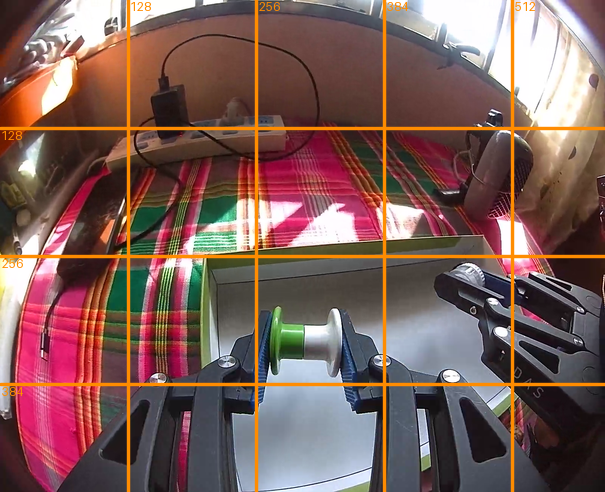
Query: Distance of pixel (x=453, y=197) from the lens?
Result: 26.5 cm
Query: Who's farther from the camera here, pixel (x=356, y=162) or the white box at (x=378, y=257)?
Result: pixel (x=356, y=162)
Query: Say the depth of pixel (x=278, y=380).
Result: 12.6 cm
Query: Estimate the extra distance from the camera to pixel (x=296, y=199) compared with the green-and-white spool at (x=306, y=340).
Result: 12.3 cm
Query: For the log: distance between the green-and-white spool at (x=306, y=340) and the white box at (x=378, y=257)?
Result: 9.6 cm
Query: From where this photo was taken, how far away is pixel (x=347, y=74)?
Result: 29.5 cm
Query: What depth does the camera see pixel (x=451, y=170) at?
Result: 33.3 cm
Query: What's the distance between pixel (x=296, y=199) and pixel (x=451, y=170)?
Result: 30.9 cm
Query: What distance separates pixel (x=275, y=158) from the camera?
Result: 26.2 cm
